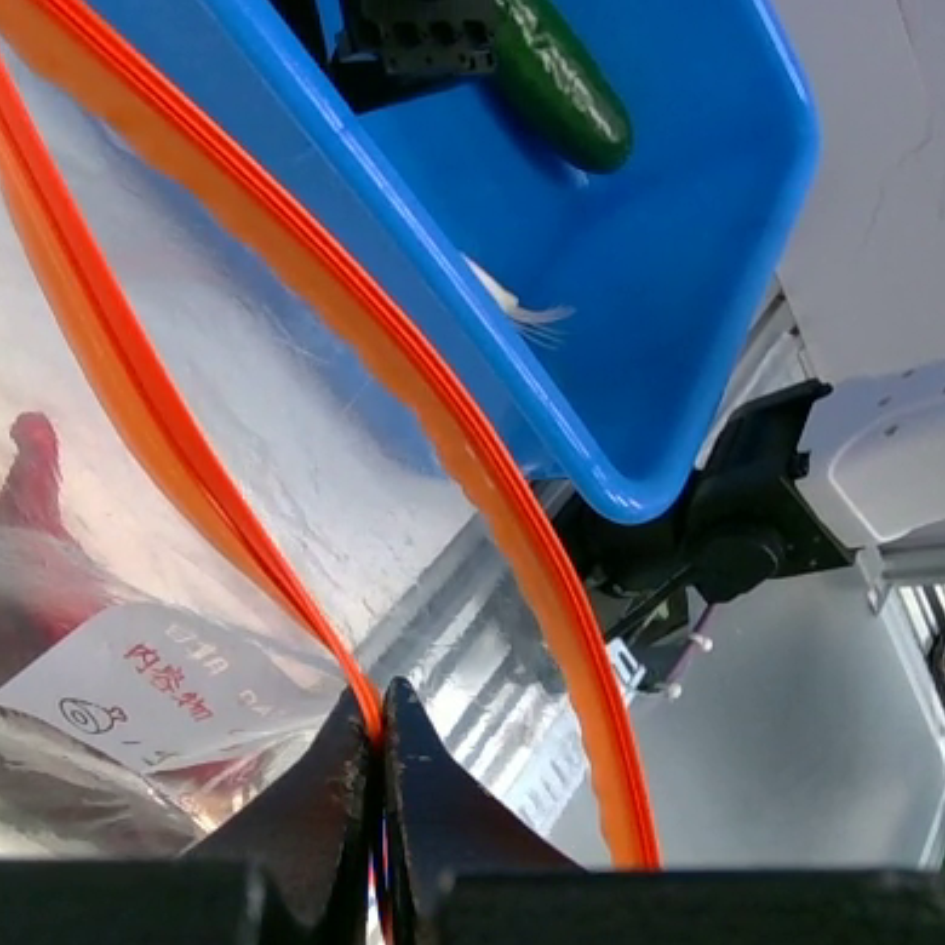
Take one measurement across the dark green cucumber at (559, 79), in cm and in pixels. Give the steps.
Actual size ≈ 4.8 cm
Edge pixels: (517, 111), (589, 57)
Apparent size = sqrt((589 - 517)^2 + (111 - 57)^2) = 90 px
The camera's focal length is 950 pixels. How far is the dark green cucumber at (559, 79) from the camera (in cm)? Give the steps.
Depth = focal length * actual size / apparent size = 950 * 4.8 / 90 = 50.7 cm
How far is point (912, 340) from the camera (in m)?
0.69
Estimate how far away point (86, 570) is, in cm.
36.2
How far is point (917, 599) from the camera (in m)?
0.84
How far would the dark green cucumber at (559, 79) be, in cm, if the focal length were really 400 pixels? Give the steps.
Depth = focal length * actual size / apparent size = 400 * 4.8 / 90 = 21.3 cm
